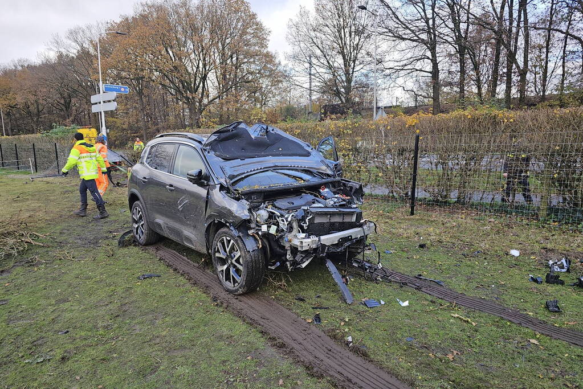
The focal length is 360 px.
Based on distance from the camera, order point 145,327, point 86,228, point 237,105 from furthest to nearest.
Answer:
point 237,105, point 86,228, point 145,327

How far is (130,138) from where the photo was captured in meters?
37.0

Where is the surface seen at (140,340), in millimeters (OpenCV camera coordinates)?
(-1418, 1375, 3385)

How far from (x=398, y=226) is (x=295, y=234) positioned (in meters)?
4.07

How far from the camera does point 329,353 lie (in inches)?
125

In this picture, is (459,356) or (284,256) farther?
(284,256)

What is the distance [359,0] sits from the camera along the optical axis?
26141mm

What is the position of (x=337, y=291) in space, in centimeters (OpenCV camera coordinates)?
(56, 118, 439)

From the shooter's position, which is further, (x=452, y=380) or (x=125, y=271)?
(x=125, y=271)

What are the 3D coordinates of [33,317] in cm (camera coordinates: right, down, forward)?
(-274, 131, 382)

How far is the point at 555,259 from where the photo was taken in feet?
17.8

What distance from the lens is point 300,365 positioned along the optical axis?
300 cm

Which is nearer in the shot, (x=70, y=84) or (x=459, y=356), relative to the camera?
(x=459, y=356)

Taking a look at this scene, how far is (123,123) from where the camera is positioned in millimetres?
37219

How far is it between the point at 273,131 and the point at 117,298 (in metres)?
3.20

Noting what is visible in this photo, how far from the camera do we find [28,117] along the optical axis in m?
48.8

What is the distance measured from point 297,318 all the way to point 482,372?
1.71 meters

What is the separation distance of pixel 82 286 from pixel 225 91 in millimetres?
24746

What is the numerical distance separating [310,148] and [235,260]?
2.52 m

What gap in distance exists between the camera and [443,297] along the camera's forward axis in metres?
4.25

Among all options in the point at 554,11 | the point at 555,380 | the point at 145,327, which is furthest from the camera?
the point at 554,11

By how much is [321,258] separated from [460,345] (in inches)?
66.7

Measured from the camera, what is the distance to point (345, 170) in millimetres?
9609
